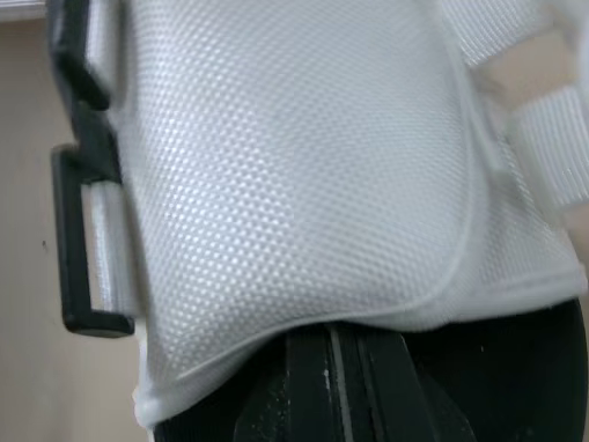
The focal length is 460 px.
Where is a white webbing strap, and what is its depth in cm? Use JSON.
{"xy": [552, 135], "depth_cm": 9.1}
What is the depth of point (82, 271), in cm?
6.9
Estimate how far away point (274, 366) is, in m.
0.07
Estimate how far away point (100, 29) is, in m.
0.08
